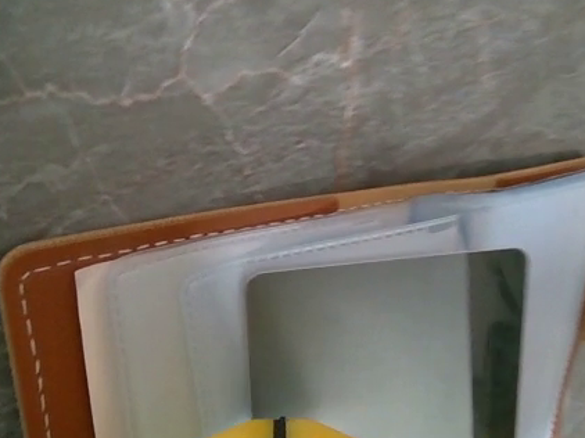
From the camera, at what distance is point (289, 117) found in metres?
0.096

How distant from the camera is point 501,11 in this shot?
0.122 meters

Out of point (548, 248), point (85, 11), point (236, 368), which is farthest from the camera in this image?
point (548, 248)

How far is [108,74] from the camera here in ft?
0.251

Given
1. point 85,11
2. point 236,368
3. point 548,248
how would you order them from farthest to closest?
point 548,248
point 236,368
point 85,11

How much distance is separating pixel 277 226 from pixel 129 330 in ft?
0.101

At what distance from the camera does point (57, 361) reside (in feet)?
0.257

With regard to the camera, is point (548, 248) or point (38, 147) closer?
point (38, 147)

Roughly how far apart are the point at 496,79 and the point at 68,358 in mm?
107

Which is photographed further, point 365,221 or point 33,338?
point 365,221

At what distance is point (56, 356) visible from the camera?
7.8cm

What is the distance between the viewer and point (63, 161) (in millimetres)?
75

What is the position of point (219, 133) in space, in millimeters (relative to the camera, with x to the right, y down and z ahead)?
(-12, -14, 89)

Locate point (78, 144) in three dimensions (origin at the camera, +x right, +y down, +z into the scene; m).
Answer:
(-0.030, -0.010, 0.076)

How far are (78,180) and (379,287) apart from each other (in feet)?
0.197

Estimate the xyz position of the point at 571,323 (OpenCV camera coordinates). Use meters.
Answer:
(0.083, 0.031, 0.164)

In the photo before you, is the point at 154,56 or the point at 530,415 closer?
the point at 154,56

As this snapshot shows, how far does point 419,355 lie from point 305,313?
1.16 inches

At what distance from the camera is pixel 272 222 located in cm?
9.7

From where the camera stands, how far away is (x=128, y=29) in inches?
3.02

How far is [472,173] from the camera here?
130mm

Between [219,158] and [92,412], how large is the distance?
0.045 m

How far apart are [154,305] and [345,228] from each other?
0.039 m
